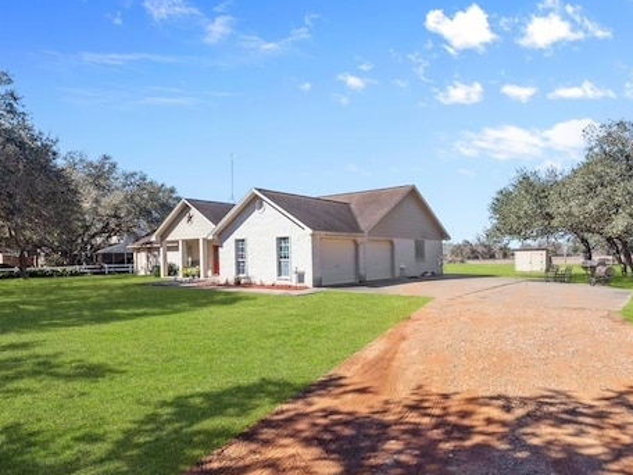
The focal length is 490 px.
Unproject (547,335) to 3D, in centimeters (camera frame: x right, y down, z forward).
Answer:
(514, 218, 1038)

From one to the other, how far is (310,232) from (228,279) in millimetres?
6141

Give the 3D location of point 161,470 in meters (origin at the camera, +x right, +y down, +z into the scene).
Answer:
(-1.47, 2.22, 4.73)

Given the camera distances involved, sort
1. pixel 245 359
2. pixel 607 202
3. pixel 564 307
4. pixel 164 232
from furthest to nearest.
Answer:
1. pixel 164 232
2. pixel 607 202
3. pixel 564 307
4. pixel 245 359

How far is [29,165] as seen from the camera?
82.6ft

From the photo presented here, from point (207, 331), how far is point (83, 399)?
16.6 feet

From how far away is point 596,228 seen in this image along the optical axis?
23985 mm

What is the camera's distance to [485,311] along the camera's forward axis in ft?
46.0

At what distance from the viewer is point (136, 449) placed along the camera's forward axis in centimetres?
522

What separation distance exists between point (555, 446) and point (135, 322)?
1156 centimetres

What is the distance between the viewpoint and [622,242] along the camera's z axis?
2601cm

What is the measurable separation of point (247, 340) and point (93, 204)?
4038 cm

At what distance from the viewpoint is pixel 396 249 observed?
1144 inches

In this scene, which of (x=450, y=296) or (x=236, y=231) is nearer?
(x=450, y=296)

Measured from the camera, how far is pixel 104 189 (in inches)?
1954

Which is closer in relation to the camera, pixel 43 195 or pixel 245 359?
pixel 245 359

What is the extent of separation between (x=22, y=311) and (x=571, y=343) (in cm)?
1644

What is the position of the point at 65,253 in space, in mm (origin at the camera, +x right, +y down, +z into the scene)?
(-25124, 1675, 51319)

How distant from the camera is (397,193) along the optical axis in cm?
2920

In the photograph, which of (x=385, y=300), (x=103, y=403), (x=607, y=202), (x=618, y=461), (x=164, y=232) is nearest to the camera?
(x=618, y=461)

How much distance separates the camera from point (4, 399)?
7.07 meters

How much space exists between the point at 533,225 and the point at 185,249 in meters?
22.7
